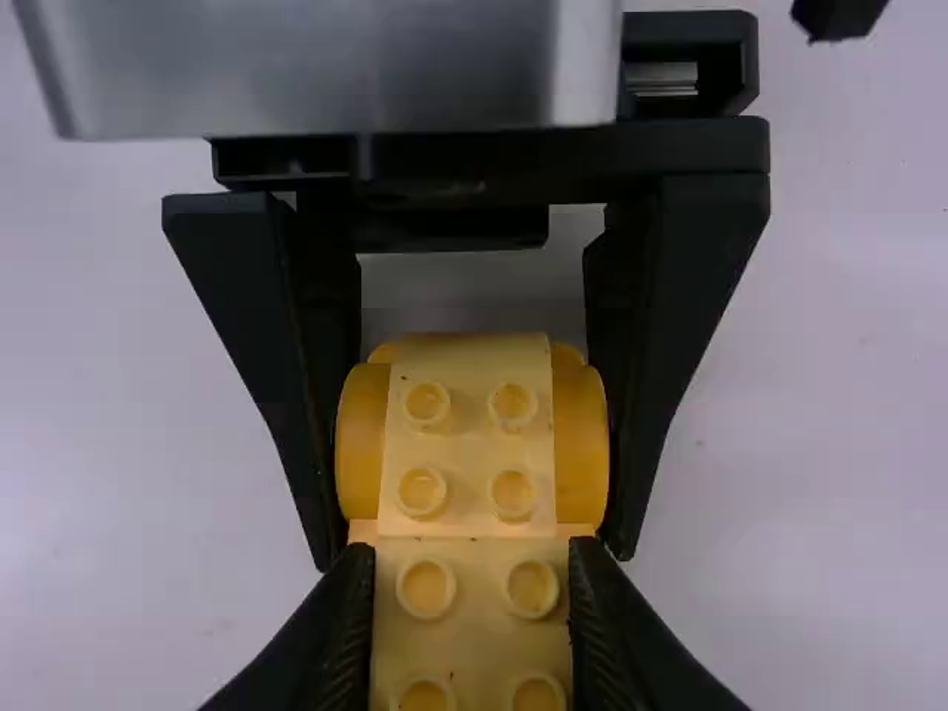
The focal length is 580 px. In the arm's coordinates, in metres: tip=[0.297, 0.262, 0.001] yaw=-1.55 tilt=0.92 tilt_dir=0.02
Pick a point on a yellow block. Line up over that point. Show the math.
Yellow block: pixel (480, 634)
Going straight down, the gripper lands at: (480, 575)
Offset right in the image ≈ 0.000 m
Offset up in the image ≈ -0.009 m
Image right, in the arm's axes = (cos(yaw), sin(yaw)) = (cos(-1.55), sin(-1.55)) = (0.021, -1.000)
Image up, in the arm's axes = (-sin(yaw), cos(yaw)) = (1.000, 0.021)
Move = offset right * image right + offset up * image up = 0.000 * (0.021, -1.000) + (-0.009) * (1.000, 0.021) = (-0.009, 0.000) m
Goal = tip + move = (0.297, 0.262) + (-0.009, 0.000) = (0.288, 0.262) m
Length of the move = sqrt((-0.009)^2 + 0.000^2) = 0.009 m
Lined up already (within 0.02 m)? 0.009 < 0.02, so yes
